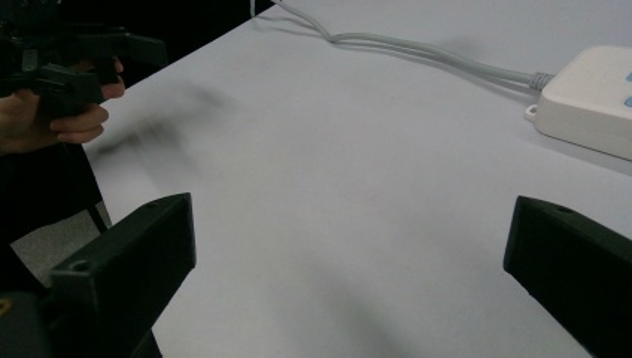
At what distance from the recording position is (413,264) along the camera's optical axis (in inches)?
7.10

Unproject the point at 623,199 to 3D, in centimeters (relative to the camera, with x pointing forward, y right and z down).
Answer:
(16.9, 16.1, 1.1)

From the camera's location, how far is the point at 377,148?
0.253 metres

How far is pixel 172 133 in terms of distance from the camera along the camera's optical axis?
37.6 cm

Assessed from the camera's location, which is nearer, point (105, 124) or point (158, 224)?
point (158, 224)

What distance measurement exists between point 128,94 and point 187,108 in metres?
0.166

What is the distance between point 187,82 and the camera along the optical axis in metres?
0.468

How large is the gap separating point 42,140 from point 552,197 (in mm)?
461

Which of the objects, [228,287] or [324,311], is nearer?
[324,311]

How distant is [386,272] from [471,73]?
0.201 meters

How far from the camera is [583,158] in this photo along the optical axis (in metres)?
0.192

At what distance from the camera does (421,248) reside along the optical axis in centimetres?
18.5

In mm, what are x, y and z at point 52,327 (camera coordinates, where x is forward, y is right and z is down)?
(53, -43, 24)

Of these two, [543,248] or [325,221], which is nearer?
[543,248]

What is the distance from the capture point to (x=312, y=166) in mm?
262

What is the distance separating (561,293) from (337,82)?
29.7cm

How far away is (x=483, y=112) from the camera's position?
0.245 meters

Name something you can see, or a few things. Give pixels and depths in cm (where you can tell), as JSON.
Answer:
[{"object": "cable", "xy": [437, 54]}, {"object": "power strip", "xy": [592, 100], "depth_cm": 18.7}]
